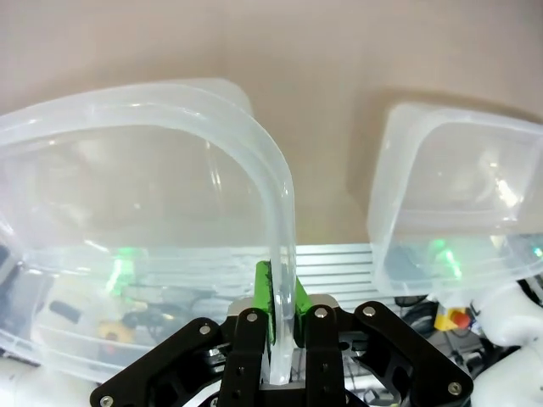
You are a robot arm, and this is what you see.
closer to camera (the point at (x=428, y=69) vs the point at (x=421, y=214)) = The point at (x=428, y=69).
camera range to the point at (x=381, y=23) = 24.9 centimeters.
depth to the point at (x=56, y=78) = 25.7 centimeters.
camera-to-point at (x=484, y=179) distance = 35.1 centimeters.
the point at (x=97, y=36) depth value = 24.0 centimeters.
